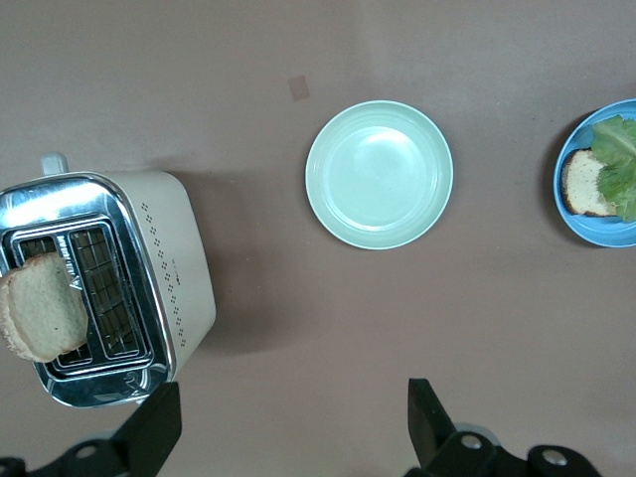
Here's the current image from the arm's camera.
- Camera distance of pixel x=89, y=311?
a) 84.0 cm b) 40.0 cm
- b)
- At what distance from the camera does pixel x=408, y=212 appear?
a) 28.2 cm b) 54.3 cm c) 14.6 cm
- b)
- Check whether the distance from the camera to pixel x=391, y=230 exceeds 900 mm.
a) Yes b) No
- b)
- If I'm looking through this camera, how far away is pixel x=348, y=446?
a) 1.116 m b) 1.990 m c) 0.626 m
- c)
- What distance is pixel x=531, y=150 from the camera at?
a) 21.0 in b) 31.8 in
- a)
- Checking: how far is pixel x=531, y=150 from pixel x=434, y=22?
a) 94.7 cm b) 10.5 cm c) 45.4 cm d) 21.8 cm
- d)
